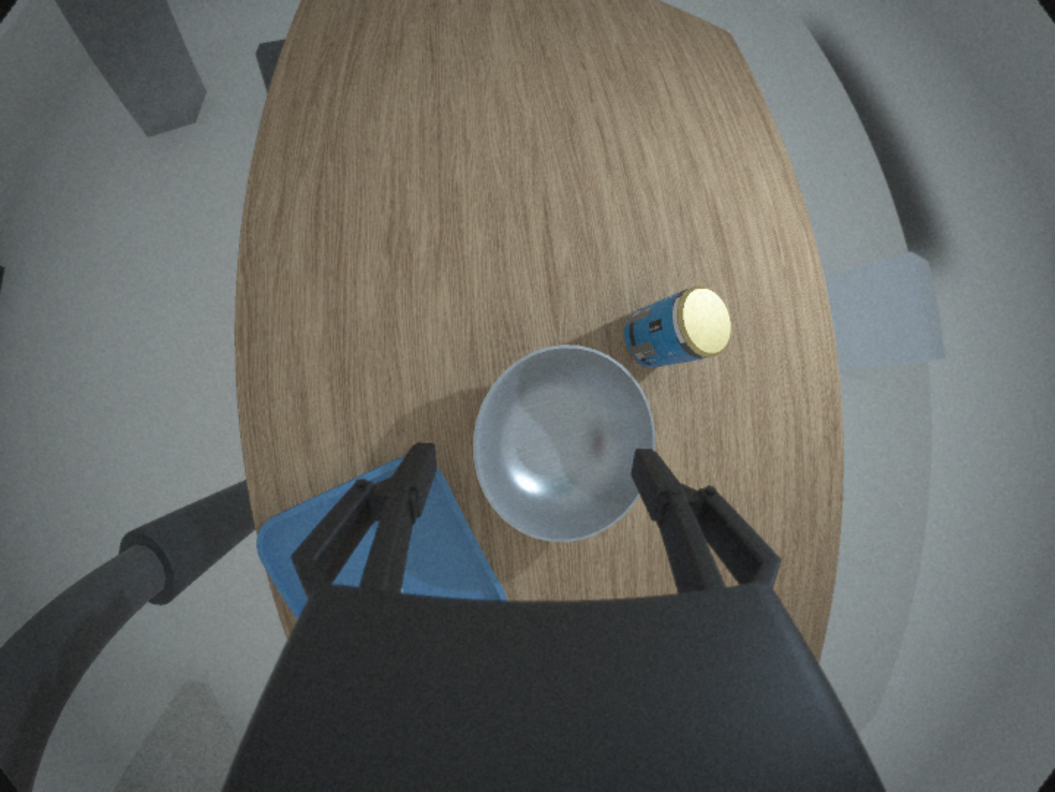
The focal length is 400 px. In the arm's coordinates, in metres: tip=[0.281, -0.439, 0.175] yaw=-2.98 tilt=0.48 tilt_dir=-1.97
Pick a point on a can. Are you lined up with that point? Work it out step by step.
Can: pixel (679, 329)
Where the gripper would land: (461, 434)
Offset right in the picture ≈ 0.185 m
Offset up in the picture ≈ 0.107 m
Picture right, in the arm's axes = (cos(yaw), sin(yaw)) = (cos(-2.98), sin(-2.98)) = (-0.987, -0.161)
Picture up, in the arm's axes = (-sin(yaw), cos(yaw)) = (0.161, -0.987)
Move = offset right * picture right + offset up * picture up = 0.185 * (-0.987, -0.161) + 0.107 * (0.161, -0.987) = (-0.165, -0.135) m
Target = tip + move = (0.281, -0.439) + (-0.165, -0.135) = (0.116, -0.574) m
Distance to move = sqrt((-0.165)^2 + (-0.135)^2) = 0.213 m
Lined up (within 0.02 m)? 0.213 >= 0.02, so no
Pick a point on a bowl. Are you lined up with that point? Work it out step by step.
Bowl: pixel (561, 443)
Where the gripper would land: (461, 434)
Offset right in the picture ≈ 0.107 m
Offset up in the picture ≈ -0.007 m
Picture right, in the arm's axes = (cos(yaw), sin(yaw)) = (cos(-2.98), sin(-2.98)) = (-0.987, -0.161)
Picture up, in the arm's axes = (-sin(yaw), cos(yaw)) = (0.161, -0.987)
Move = offset right * picture right + offset up * picture up = 0.107 * (-0.987, -0.161) + (-0.007) * (0.161, -0.987) = (-0.107, -0.010) m
Target = tip + move = (0.281, -0.439) + (-0.107, -0.010) = (0.174, -0.449) m
Distance to move = sqrt((-0.107)^2 + (-0.010)^2) = 0.107 m
Lined up (within 0.02 m)? 0.107 >= 0.02, so no
